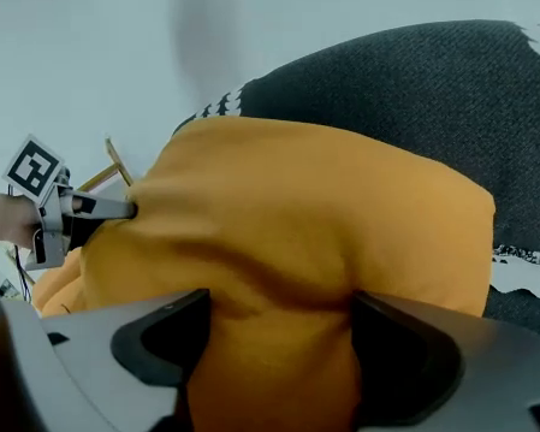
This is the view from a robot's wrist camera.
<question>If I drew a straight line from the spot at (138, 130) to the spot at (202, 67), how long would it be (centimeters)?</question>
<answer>roughly 58 cm</answer>
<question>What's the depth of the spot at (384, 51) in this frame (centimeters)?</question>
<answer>The depth is 14 cm.</answer>
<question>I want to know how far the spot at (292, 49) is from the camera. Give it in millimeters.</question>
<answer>Depth: 246 mm.</answer>
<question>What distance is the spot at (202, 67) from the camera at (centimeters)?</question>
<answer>It's 35 cm away.</answer>
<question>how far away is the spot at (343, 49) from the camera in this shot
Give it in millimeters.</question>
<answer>It's roughly 172 mm from the lens.</answer>
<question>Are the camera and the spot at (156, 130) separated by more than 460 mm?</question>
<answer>Yes.</answer>
